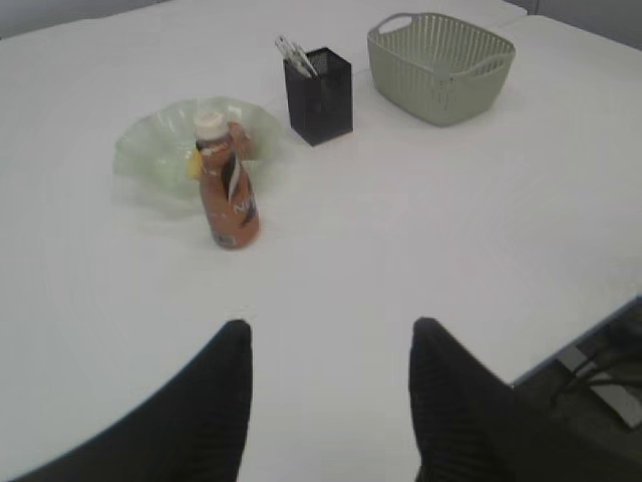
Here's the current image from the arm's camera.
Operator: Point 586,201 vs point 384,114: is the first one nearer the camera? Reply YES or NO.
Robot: YES.
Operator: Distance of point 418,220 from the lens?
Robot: Approximately 58.7 cm.
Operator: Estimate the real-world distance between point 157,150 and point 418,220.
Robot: Approximately 38.1 cm.
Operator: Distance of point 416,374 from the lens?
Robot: Approximately 11.2 cm.
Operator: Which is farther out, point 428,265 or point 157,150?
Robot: Point 157,150.
